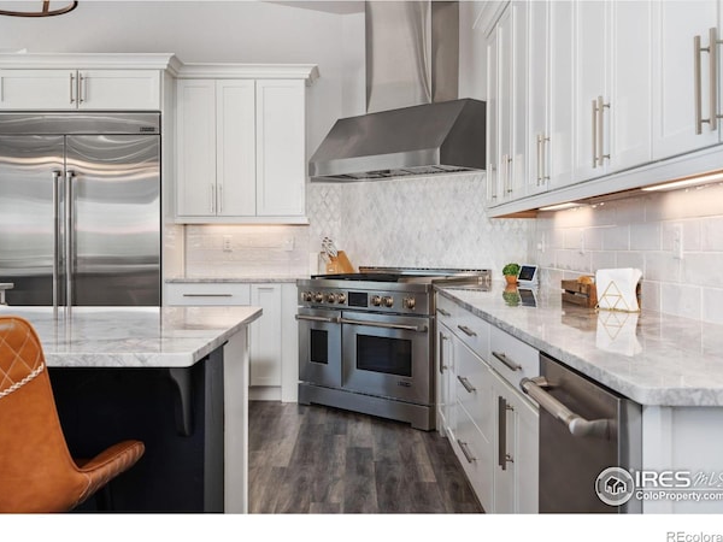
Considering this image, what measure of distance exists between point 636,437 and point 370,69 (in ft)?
12.9

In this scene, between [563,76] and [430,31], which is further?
[430,31]

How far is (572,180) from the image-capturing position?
7.56 feet

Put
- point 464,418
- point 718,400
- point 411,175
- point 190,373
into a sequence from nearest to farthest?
point 718,400 < point 190,373 < point 464,418 < point 411,175

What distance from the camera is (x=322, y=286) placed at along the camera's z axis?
4440 millimetres

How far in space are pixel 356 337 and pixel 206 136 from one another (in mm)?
1984

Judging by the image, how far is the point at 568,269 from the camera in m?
3.32

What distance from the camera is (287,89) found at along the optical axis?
4.91 meters

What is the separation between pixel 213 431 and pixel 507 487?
0.99 m

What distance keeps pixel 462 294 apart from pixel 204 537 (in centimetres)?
251

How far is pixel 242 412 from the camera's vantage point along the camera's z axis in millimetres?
2326

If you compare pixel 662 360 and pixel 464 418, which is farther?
pixel 464 418

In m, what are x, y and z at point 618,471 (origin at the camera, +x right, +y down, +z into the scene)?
(0.48, 0.37, 1.19)

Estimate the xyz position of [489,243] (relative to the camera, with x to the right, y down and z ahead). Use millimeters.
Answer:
(907, -192, 4536)

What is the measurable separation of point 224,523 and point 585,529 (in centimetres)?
53

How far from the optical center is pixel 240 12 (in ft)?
17.2

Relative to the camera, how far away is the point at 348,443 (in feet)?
12.0

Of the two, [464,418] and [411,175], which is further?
[411,175]

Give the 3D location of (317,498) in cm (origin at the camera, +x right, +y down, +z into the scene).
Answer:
(-19, 100, 283)

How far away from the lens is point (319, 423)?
13.5ft

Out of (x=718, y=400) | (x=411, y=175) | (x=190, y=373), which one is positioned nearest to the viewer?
(x=718, y=400)

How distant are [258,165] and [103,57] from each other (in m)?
1.32

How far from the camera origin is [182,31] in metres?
5.24
